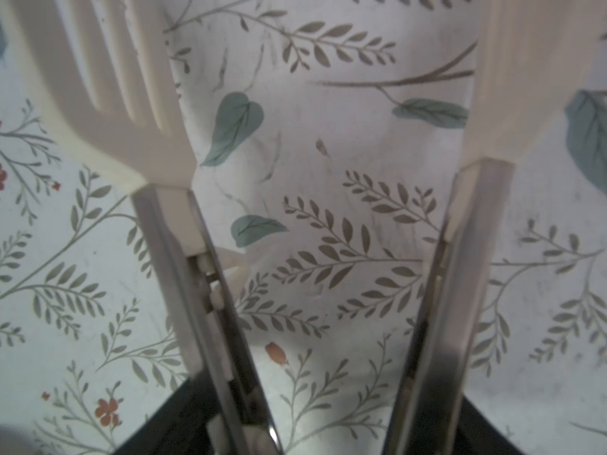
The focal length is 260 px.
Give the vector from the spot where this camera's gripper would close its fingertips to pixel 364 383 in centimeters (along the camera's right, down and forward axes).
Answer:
(2.0, 0.9, 0.6)

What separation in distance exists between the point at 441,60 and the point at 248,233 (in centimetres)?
9.5

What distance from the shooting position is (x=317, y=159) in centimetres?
9.9

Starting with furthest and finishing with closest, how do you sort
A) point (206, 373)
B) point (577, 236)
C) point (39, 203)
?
point (39, 203) > point (577, 236) > point (206, 373)

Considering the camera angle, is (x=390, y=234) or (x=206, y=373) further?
(x=390, y=234)

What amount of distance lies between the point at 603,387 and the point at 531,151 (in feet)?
0.271

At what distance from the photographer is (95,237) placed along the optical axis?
119mm

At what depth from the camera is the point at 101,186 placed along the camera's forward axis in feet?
0.383

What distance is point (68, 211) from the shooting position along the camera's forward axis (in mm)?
120

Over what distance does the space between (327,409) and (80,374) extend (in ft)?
0.375

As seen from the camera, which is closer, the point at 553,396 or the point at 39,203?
the point at 553,396

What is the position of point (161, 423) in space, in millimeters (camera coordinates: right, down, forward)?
(-35, 45, 66)

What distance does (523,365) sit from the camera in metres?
0.090

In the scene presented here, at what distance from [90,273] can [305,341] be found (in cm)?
10.0

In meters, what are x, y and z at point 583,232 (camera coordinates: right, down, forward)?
(0.098, 0.002, 0.083)

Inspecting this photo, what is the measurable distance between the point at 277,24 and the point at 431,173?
80 mm

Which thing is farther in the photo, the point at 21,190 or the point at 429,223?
the point at 21,190

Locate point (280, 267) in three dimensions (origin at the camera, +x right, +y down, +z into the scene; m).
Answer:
(-0.009, 0.015, 0.104)

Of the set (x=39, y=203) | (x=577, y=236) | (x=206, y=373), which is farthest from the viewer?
(x=39, y=203)

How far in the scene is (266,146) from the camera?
10.2 centimetres

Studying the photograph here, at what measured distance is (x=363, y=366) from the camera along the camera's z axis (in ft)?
0.330

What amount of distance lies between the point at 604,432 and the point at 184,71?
0.667 ft

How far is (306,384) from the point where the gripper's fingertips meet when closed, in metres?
0.016

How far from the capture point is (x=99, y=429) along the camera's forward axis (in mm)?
124

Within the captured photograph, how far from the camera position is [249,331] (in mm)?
108

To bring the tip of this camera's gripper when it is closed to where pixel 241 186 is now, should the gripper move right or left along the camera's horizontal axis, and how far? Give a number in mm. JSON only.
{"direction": "left", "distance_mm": 30}

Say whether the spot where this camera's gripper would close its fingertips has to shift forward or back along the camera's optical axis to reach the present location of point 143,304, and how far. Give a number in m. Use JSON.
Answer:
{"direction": "forward", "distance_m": 0.021}
